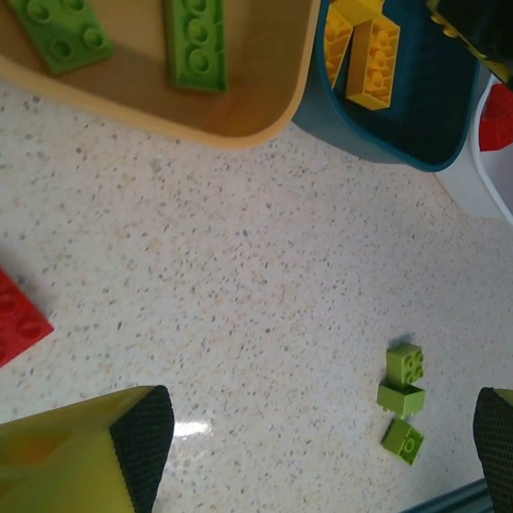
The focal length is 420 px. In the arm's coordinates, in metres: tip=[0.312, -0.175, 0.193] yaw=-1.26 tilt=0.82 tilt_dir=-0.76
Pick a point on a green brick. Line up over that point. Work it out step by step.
Green brick: pixel (401, 440)
Going straight down, the gripper lands at: (96, 291)
Error right in the picture ≈ 0.251 m
Error up in the picture ≈ -0.177 m
Picture right, in the arm's axes = (cos(yaw), sin(yaw)) = (cos(-1.26), sin(-1.26)) = (0.306, -0.952)
Picture up, in the arm's axes = (-sin(yaw), cos(yaw)) = (0.952, 0.306)
Move = error right · picture right + error up · picture up = 0.251 · (0.306, -0.952) + (-0.177) · (0.952, 0.306) = (-0.092, -0.293) m
New position = tip + move = (0.312, -0.175) + (-0.092, -0.293) = (0.220, -0.468) m
Distance to move = √((-0.092)² + (-0.293)²) = 0.307 m
Lined up to begin with (within 0.02 m)? 0.307 ≥ 0.02, so no
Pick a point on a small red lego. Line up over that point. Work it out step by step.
Small red lego: pixel (10, 325)
Going straight down, the gripper lands at: (96, 291)
Error right in the picture ≈ -0.041 m
Error up in the picture ≈ -0.007 m
Picture right, in the arm's axes = (cos(yaw), sin(yaw)) = (cos(-1.26), sin(-1.26)) = (0.306, -0.952)
Picture up, in the arm's axes = (-sin(yaw), cos(yaw)) = (0.952, 0.306)
Move = error right · picture right + error up · picture up = -0.041 · (0.306, -0.952) + (-0.007) · (0.952, 0.306) = (-0.019, 0.037) m
New position = tip + move = (0.312, -0.175) + (-0.019, 0.037) = (0.293, -0.138) m
Distance to move = √((-0.019)² + 0.037²) = 0.042 m
Lined up to begin with (within 0.02 m)? 0.042 ≥ 0.02, so no
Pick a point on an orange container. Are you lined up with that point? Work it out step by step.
Orange container: pixel (126, 88)
Going straight down, the gripper lands at: (96, 291)
Error right in the picture ≈ 0.019 m
Error up in the picture ≈ 0.109 m
Picture right, in the arm's axes = (cos(yaw), sin(yaw)) = (cos(-1.26), sin(-1.26)) = (0.306, -0.952)
Picture up, in the arm's axes = (-sin(yaw), cos(yaw)) = (0.952, 0.306)
Move = error right · picture right + error up · picture up = 0.019 · (0.306, -0.952) + 0.109 · (0.952, 0.306) = (0.110, 0.015) m
New position = tip + move = (0.312, -0.175) + (0.110, 0.015) = (0.422, -0.160) m
Distance to move = √(0.110² + 0.015²) = 0.111 m
Lined up (within 0.02 m)? 0.111 ≥ 0.02, so no
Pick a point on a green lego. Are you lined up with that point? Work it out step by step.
Green lego: pixel (195, 20)
Going straight down, the gripper lands at: (96, 291)
Error right in the picture ≈ 0.054 m
Error up in the picture ≈ 0.150 m
Picture right, in the arm's axes = (cos(yaw), sin(yaw)) = (cos(-1.26), sin(-1.26)) = (0.306, -0.952)
Picture up, in the arm's axes = (-sin(yaw), cos(yaw)) = (0.952, 0.306)
Move = error right · picture right + error up · picture up = 0.054 · (0.306, -0.952) + 0.150 · (0.952, 0.306) = (0.159, -0.006) m
New position = tip + move = (0.312, -0.175) + (0.159, -0.006) = (0.471, -0.181) m
Distance to move = √(0.159² + (-0.006)²) = 0.159 m
Lined up (within 0.02 m)? 0.159 ≥ 0.02, so no
